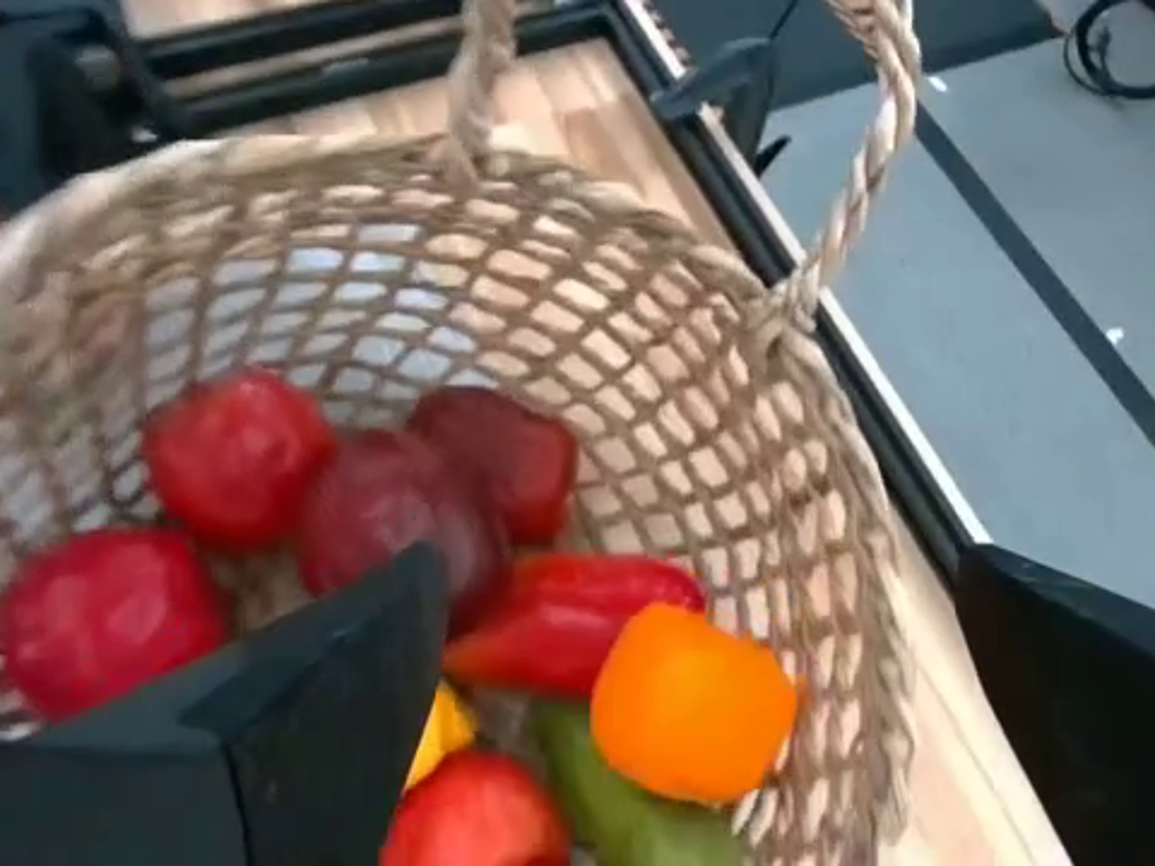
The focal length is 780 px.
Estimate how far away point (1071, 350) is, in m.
1.51
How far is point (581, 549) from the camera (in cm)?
40.0
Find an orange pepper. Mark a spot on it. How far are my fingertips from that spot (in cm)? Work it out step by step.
Where the fingertips would meet: pixel (717, 570), depth ≈ 10.9 cm
Orange pepper: pixel (691, 698), depth ≈ 27.7 cm
Forward = object depth - fingertip depth = 27.7 - 10.9 = 16.8 cm
Right of the fingertips ≈ 0.7 cm
Down from the fingertips ≈ 7.4 cm
Total distance = sqrt(forward^2 + right^2 + down^2) = sqrt(16.8^2 + 0.7^2 + 7.4^2) = 18.4 cm
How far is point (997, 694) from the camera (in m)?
0.10
